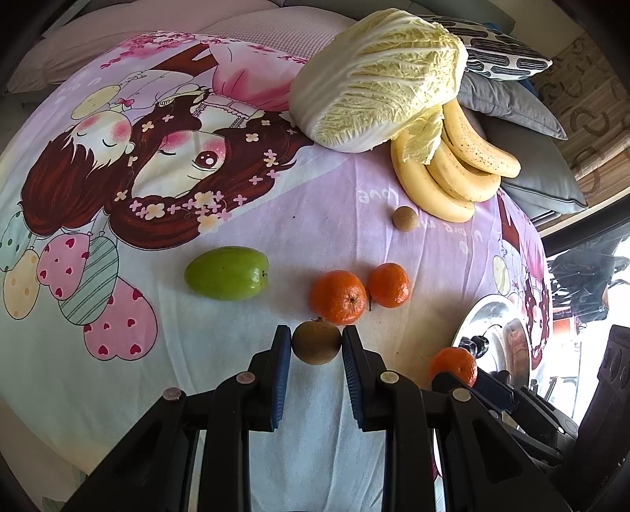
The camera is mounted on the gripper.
Suppose the image is a map with north at the top. Is the small brown round fruit at <316, 342> north of the napa cabbage?

no

If this photo were mirrored by mistake, on which side of the green fruit at <227, 273> would the napa cabbage appear, right or left?

left

To shrink the gap between the green fruit at <227, 273> and the napa cabbage, which way in the picture should the green fruit at <227, 273> be slid, right or left?

right

